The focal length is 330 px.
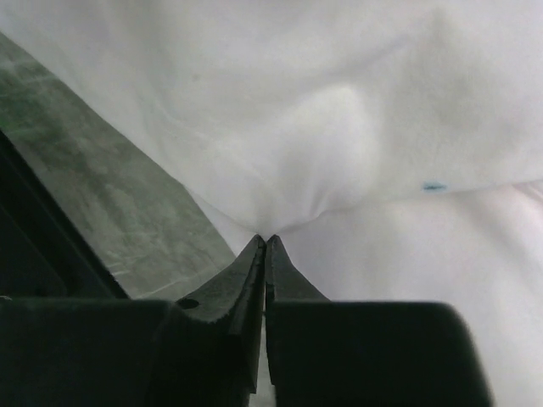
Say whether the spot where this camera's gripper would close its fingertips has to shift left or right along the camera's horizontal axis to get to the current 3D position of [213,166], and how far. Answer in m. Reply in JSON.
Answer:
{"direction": "left", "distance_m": 0.024}

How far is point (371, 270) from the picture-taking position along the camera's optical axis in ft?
0.527

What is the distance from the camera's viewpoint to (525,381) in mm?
168

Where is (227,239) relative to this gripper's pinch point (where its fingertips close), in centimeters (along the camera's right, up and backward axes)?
(-1.9, 0.0, -1.4)

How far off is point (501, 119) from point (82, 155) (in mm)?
186

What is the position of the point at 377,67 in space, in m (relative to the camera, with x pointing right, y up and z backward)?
(0.040, 0.054, -0.134)

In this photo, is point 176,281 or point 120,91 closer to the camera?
point 120,91

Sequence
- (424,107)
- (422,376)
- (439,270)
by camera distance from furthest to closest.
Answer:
1. (439,270)
2. (424,107)
3. (422,376)

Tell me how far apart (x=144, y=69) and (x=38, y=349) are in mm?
136

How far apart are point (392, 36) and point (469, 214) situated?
0.084 meters

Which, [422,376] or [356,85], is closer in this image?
[422,376]

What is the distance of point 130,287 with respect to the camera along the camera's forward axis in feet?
0.585

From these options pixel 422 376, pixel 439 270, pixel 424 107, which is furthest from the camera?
pixel 439 270

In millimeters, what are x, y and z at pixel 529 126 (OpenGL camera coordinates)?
(102, 30, -134)

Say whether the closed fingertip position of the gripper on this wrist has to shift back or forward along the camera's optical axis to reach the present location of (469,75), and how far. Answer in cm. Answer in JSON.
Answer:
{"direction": "back", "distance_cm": 1.8}

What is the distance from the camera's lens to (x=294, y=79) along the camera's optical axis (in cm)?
13.8

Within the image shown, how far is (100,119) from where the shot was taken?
15.3 cm

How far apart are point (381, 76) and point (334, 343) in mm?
127

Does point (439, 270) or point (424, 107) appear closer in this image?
point (424, 107)

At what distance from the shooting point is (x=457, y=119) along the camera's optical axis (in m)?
0.136

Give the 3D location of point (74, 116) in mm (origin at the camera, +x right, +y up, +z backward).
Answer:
(-95, 40, -154)

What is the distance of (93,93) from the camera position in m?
0.149

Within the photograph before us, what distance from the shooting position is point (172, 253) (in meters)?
0.170

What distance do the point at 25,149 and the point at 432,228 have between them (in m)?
0.197

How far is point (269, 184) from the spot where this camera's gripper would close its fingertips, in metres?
0.026

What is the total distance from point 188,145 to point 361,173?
0.078m

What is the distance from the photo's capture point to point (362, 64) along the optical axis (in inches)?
5.28
